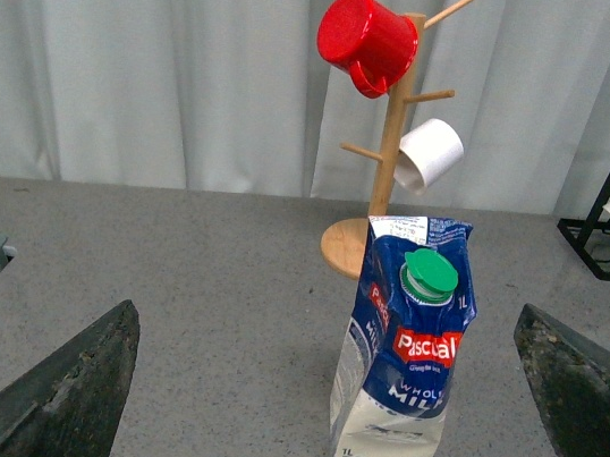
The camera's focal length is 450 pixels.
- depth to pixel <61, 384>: 6.9 centimeters
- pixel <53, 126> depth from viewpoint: 66.0 centimeters
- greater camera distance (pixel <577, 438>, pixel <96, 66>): pixel <96, 66>
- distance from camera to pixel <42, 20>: 57.7 centimeters
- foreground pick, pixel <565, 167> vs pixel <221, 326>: pixel <221, 326>
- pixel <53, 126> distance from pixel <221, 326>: 43.1 centimeters
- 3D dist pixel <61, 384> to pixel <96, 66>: 64.1 centimeters
